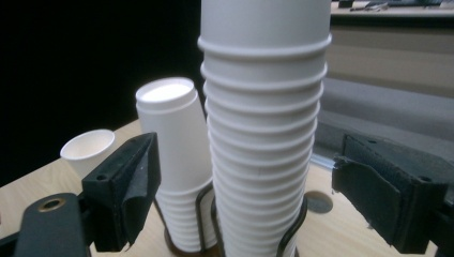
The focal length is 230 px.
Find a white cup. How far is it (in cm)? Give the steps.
Pixel: (89, 148)
Endpoints: (71, 164), (108, 130)
Apparent size = √((108 − 71)² + (164 − 130)²) = 50 px
Real size ≈ 8.9 cm
Distance = focal length × real size ÷ apparent size = 230 × 8.9 ÷ 50 = 40.9 cm
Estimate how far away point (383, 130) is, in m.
1.62
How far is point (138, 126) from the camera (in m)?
0.66
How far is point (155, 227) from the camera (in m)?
0.38
